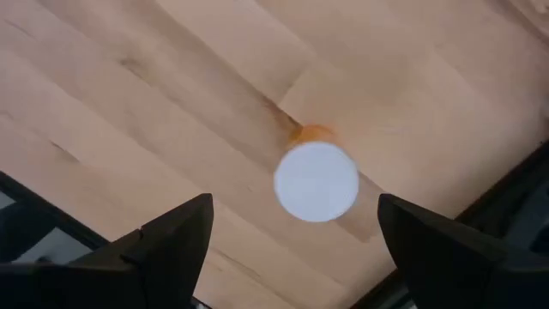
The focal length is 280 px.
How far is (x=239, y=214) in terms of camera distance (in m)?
0.234

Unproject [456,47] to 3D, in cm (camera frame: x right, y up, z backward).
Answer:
(12.0, 7.1, -18.0)

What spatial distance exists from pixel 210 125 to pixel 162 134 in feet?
0.132

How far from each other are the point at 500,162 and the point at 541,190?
29 millimetres

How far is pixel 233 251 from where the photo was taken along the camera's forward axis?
246 mm

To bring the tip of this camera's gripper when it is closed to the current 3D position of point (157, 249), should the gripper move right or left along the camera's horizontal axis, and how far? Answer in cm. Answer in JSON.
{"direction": "left", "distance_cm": 3.8}

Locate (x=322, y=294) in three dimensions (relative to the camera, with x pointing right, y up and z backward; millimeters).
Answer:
(46, -126, -252)

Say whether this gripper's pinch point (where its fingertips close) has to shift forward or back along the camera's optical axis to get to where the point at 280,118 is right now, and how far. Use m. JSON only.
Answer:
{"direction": "forward", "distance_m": 0.097}

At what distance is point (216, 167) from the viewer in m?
0.223

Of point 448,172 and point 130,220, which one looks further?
point 130,220

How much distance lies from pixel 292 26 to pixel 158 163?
0.483 ft

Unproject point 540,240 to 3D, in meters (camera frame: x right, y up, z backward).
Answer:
(0.181, -0.057, -0.186)

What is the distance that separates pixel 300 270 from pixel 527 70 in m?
0.221

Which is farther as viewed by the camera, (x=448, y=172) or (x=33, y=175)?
(x=33, y=175)

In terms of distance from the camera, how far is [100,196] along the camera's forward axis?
24.2 cm

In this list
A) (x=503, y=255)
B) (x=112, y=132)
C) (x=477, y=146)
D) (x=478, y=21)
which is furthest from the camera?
(x=112, y=132)

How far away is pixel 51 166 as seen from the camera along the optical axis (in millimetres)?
238

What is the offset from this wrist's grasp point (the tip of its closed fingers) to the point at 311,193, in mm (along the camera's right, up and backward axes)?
(11, -2, -40)

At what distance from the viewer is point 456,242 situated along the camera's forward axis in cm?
6.7

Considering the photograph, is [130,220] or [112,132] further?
[130,220]

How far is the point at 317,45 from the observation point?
0.616 feet

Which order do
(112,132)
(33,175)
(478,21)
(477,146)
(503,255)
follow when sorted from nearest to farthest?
(503,255), (478,21), (477,146), (112,132), (33,175)

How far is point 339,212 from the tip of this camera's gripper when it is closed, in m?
0.050

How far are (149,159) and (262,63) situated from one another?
4.67 inches

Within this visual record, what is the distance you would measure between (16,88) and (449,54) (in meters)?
0.321

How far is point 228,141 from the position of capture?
0.706 ft

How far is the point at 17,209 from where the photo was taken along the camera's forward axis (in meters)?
0.254
